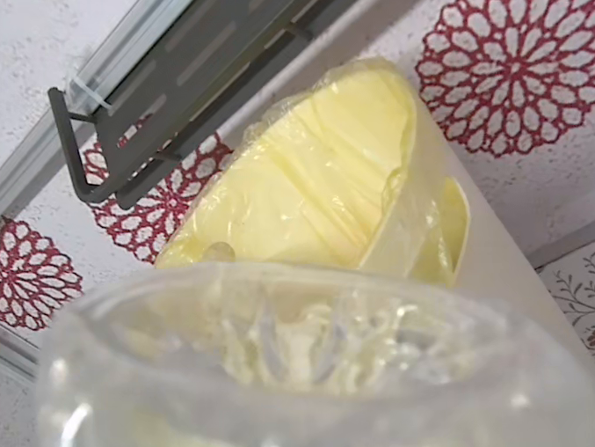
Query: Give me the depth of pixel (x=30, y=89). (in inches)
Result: 23.6 in
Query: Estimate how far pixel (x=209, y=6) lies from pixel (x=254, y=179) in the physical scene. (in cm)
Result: 13.2 cm
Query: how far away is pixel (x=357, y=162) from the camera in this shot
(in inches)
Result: 18.3 in
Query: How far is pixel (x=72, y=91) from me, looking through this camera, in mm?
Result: 554 mm
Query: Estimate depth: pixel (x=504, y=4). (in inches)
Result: 19.8 in
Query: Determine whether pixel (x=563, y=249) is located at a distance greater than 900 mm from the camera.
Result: nope
